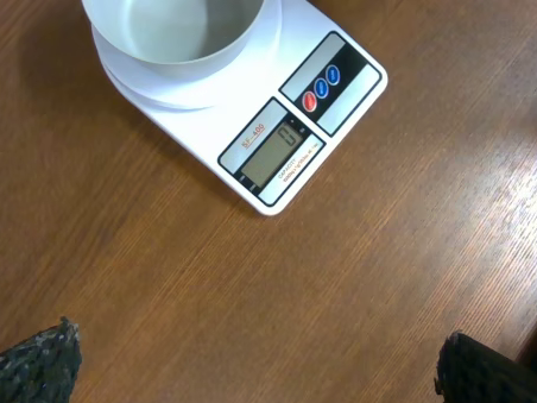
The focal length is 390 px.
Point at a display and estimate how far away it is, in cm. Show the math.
Pixel: (284, 140)
Endpoints: (251, 179), (294, 129)
Apparent size = √((294 − 251)² + (179 − 129)²) = 66 px
True size ≈ 5.1 cm
Depth = focal length × true size / apparent size = 390 × 5.1 / 66 = 30.1 cm
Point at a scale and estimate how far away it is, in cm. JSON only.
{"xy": [260, 118], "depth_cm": 29.5}
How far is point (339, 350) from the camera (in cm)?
29.6
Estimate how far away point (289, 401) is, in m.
0.29
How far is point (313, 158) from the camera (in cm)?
29.9
